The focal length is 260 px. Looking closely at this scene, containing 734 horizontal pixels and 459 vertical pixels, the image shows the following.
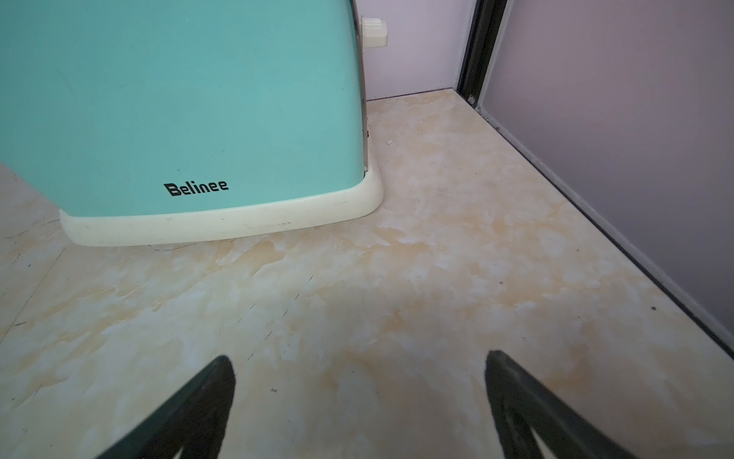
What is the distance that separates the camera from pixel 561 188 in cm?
29.6

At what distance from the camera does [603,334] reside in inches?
6.85

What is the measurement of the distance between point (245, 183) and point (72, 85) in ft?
0.334

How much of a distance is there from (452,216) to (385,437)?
173mm

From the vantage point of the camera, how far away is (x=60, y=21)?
0.413ft

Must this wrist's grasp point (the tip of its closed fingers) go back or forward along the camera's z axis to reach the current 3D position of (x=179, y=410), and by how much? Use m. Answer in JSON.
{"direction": "back", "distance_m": 0.025}

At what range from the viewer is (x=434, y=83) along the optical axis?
1.448ft

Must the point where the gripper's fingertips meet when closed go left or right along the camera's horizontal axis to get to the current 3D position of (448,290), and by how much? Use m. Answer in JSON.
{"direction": "right", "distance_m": 0.070}

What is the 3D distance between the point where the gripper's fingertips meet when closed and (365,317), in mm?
94

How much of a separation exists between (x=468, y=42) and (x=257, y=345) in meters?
0.476

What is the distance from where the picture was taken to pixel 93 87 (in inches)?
5.75

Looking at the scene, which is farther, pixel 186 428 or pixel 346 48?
pixel 346 48

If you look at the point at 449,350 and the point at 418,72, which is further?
the point at 418,72

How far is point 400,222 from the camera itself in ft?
0.801

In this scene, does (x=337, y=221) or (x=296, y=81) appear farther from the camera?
(x=337, y=221)

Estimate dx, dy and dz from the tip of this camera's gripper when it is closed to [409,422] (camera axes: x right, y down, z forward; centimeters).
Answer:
(2.9, 5.7, 5.3)

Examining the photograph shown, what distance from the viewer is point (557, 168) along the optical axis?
303mm

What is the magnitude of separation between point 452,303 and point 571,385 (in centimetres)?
7.8

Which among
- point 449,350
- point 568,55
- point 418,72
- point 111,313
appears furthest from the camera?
point 418,72

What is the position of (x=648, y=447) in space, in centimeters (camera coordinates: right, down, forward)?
(15.4, 11.2, 13.7)

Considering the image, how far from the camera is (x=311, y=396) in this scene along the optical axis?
0.517 ft

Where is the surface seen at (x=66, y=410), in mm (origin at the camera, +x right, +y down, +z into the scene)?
(-178, 109, 157)

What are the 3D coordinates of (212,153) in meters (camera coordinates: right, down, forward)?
(-0.100, -0.043, 0.178)

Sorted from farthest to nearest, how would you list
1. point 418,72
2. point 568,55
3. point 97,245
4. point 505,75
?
point 418,72, point 505,75, point 568,55, point 97,245

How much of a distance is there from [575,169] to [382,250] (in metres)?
0.241

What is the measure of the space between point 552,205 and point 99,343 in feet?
1.286

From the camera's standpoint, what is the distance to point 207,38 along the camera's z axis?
13.5 centimetres
